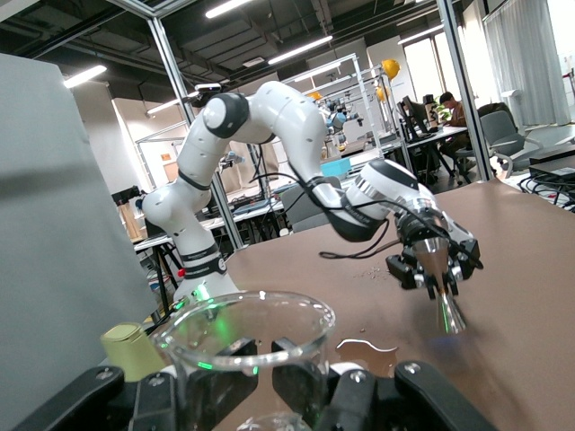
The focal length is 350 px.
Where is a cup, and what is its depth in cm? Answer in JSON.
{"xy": [243, 370], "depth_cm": 9.8}
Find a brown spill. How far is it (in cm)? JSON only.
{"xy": [380, 361], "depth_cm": 58.6}
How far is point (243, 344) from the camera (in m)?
0.141
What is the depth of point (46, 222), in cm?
145.7
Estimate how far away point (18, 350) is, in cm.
122.9
